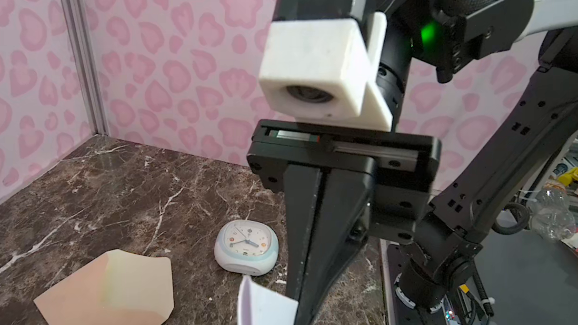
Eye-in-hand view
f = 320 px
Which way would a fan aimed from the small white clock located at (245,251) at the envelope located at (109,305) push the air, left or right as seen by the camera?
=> left
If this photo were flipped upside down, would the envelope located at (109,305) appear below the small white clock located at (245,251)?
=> no
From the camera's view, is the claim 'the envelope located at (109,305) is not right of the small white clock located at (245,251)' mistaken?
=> no
